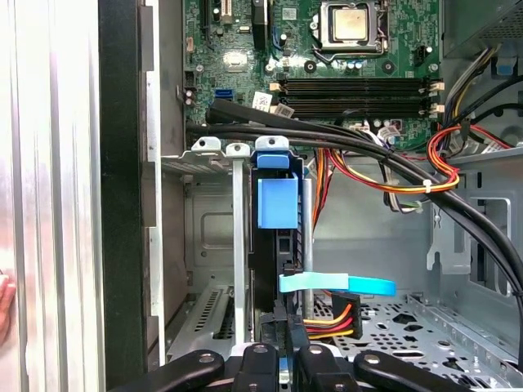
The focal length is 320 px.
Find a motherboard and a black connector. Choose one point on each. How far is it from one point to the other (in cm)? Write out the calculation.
Motherboard: at (360, 59), depth ≈ 30.8 cm
Black connector: at (341, 300), depth ≈ 17.6 cm
Difference in the image plane ≈ 19.7 cm
Depth difference = 30.8 - 17.6 = 13.2 cm
Straight-line distance = √(difference in the image plane² + depth difference²) = √(19.7² + 13.2²) = 23.7 cm
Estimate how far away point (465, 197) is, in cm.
27.4
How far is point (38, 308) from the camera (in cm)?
32.8
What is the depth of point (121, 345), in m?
0.153
